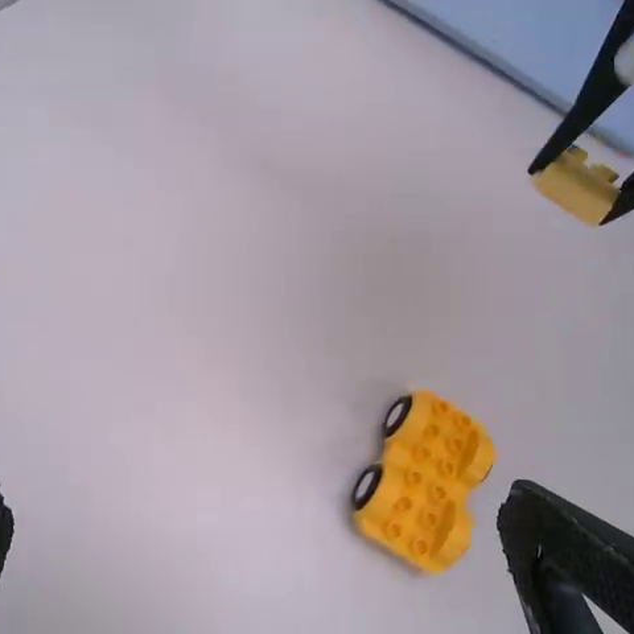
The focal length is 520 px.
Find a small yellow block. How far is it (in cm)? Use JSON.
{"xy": [584, 190], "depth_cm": 22.1}
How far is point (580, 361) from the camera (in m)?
0.377
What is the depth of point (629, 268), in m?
0.429
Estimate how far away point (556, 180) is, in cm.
22.3
